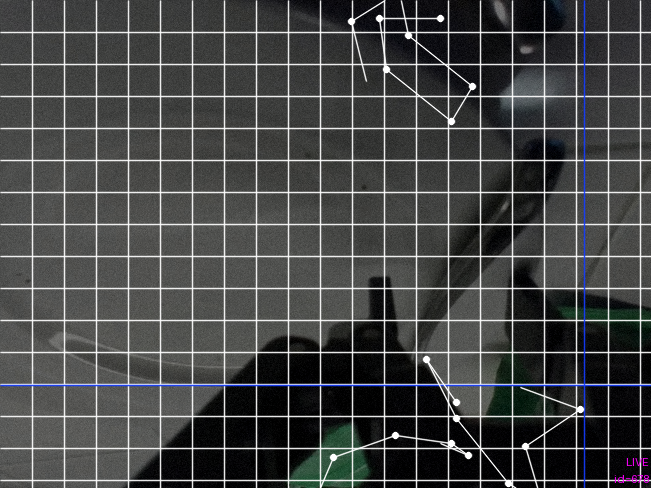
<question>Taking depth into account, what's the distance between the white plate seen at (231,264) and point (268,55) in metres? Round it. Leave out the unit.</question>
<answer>0.09</answer>
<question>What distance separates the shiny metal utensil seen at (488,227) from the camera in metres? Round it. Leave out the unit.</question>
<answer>0.15</answer>
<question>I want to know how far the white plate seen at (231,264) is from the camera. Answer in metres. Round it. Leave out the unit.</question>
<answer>0.18</answer>
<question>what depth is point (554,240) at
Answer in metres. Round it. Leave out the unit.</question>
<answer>0.19</answer>
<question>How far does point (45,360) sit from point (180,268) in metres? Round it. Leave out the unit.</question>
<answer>0.07</answer>
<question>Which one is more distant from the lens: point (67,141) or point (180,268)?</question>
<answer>point (180,268)</answer>
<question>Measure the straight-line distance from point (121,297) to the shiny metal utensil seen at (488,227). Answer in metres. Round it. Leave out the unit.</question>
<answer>0.13</answer>
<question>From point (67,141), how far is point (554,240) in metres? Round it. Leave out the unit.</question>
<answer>0.17</answer>
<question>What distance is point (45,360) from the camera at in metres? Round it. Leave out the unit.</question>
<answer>0.20</answer>
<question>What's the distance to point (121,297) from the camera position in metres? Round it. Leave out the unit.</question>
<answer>0.19</answer>
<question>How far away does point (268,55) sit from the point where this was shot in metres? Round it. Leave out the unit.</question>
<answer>0.10</answer>
